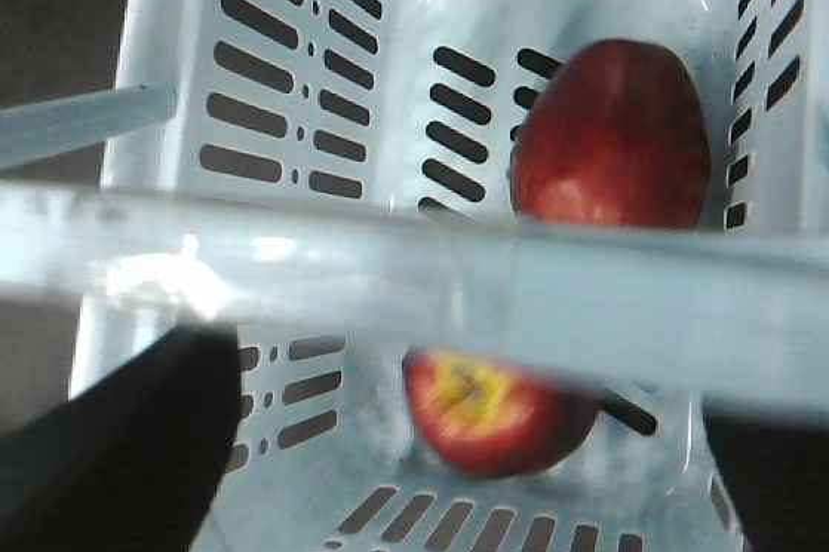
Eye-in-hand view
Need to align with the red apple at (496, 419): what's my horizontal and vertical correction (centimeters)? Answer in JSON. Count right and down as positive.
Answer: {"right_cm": 0.9, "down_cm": 9.5}
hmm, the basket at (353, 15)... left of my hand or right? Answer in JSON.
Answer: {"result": "left"}
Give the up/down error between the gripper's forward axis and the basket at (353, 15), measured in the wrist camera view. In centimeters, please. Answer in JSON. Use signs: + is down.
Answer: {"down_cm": -2.2}
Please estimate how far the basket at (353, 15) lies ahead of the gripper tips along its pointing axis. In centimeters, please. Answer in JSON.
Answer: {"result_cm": 21.9}
